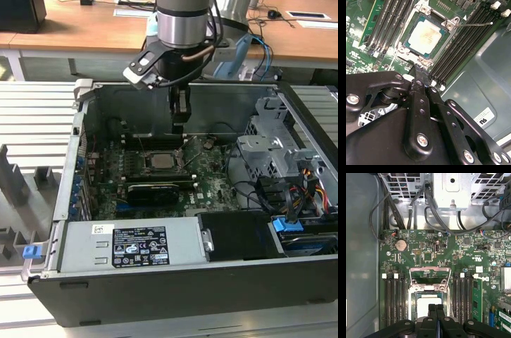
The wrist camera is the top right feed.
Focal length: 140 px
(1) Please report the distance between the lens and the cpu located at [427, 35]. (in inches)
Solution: 8.4 inches
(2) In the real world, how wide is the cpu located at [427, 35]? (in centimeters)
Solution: 4.4 centimeters
